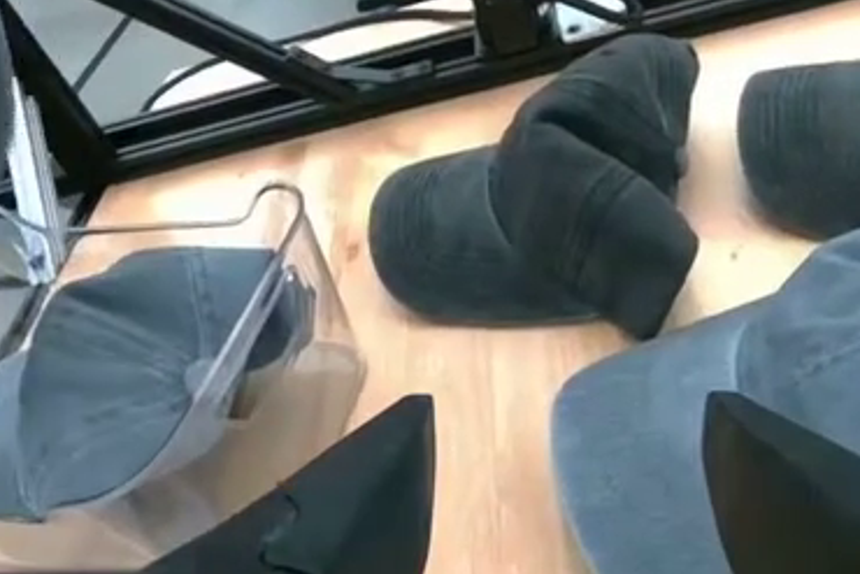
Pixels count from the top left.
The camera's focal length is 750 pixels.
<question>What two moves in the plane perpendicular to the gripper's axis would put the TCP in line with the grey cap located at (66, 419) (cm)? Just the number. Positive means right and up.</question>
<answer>(-17.4, -8.8)</answer>
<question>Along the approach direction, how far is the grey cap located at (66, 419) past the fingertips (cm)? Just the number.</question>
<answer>15.2</answer>
